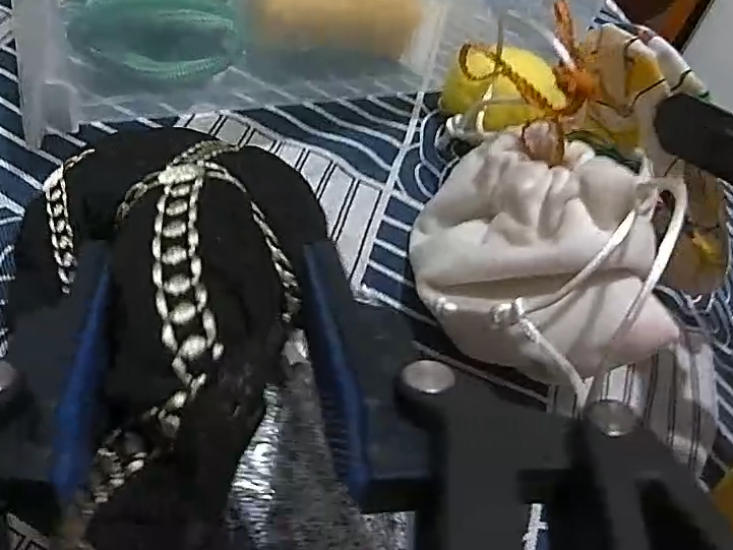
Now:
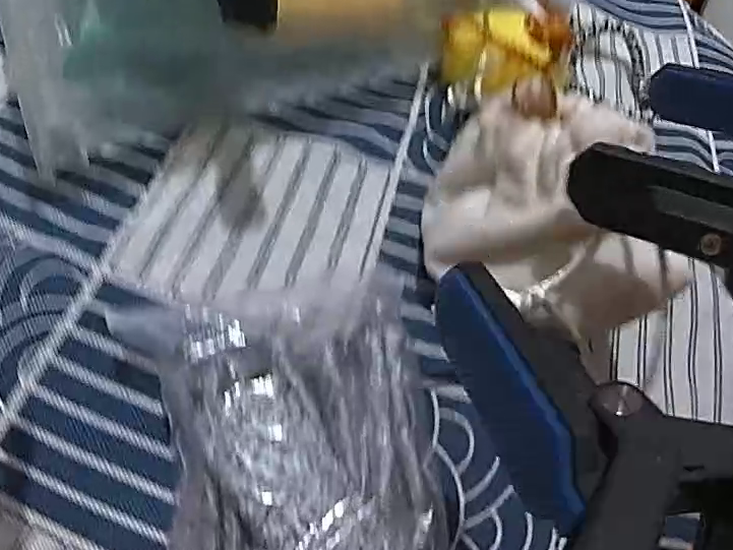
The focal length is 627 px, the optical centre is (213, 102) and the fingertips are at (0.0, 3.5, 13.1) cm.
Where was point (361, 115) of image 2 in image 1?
[358, 129]
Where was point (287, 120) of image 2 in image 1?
[285, 121]
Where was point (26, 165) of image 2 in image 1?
[12, 126]
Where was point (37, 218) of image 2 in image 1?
[18, 182]
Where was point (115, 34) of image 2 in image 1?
[125, 0]
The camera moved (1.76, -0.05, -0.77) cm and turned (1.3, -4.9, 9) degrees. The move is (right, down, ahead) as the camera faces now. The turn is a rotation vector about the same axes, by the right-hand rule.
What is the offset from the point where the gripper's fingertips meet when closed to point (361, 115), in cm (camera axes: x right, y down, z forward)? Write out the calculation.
In image 1: (358, 129)
Lens distortion: small
Corrected for the turn = (358, 129) rotated by (-1.3, 4.9, -9) degrees = (419, 116)
Parallax in x = 419 − 361 = 58 px
Pixels from centre = 419 − 213 = 206 px
Depth = (focal length × move right − pixels from centre × move ahead) ÷ parallax = (627 × 1.76 − 206 × (-0.77)) ÷ 58 = (1103.52 − (-158.62)) ÷ 58 = 1262.14 ÷ 58 = 21.8 cm
Right of the camera = (x − centre x) × depth ÷ focal length = (361 − 213) × 21.8 ÷ 627 = 5.1 cm
Down from the camera = (y − centre y) × depth ÷ focal length = (115 − 102) × 21.8 ÷ 627 = 0.5 cm
Offset = (right, down, depth) − fingertips = (5.1, 0.5, 21.8) − (0.0, 3.5, 13.1) = (5.1, -3.0, 8.7) cm
If I closed now, would that point be between the fingertips? no
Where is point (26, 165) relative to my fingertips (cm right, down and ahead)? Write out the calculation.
In image 1: (12, 126)
Lens distortion: small
Corrected for the turn = (12, 126) rotated by (-1.3, 4.9, -9) degrees = (76, 166)
Parallax in x = 76 − 26 = 50 px
Pixels from centre = 76 − 213 = -137 px
Depth = (focal length × move right − pixels from centre × move ahead) ÷ parallax = (627 × 1.76 − (-137) × (-0.77)) ÷ 50 = (1103.52 − 105.49) ÷ 50 = 998.03 ÷ 50 = 20.0 cm
Right of the camera ≈ -6.1 cm
Down from the camera ≈ 2.1 cm
Offset = (right, down, depth) − fingertips = (-6.1, 2.1, 20.0) − (0.0, 3.5, 13.1) = (-6.1, -1.4, 6.9) cm
If I closed now, would that point be between the fingertips? no
